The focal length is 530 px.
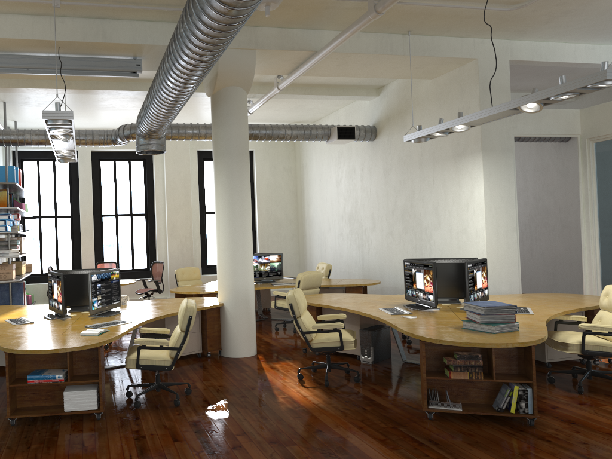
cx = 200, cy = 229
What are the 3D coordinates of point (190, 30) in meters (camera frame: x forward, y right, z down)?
(4.57, -0.08, -1.71)

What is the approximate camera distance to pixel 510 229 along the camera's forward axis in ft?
25.8

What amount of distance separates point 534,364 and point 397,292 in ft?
18.8

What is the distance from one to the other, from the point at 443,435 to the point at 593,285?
559 cm

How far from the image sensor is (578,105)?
37.2 feet

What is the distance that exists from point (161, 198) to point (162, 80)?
771 centimetres

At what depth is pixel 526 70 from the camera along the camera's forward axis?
31.3ft

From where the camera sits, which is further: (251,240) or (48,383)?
(251,240)

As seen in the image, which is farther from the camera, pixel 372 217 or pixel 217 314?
pixel 372 217

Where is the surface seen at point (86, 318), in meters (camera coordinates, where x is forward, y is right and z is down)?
(6.34, -1.35, 1.06)

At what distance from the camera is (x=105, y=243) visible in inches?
792

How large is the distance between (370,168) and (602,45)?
4.12 m

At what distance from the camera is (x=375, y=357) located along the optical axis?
6643 millimetres

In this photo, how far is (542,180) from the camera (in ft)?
40.3

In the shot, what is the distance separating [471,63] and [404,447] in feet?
20.3

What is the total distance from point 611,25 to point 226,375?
7.28 meters

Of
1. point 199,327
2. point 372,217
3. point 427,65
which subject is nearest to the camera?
point 199,327

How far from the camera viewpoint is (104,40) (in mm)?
6632

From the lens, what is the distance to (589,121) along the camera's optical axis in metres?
8.01

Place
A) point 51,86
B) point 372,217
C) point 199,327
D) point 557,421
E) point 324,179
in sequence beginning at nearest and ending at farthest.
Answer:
point 557,421, point 199,327, point 51,86, point 372,217, point 324,179

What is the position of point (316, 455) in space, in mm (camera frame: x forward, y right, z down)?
(3970, 871, 1690)

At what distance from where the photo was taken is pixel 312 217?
536 inches

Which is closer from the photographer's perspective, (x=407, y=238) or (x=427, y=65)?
(x=427, y=65)
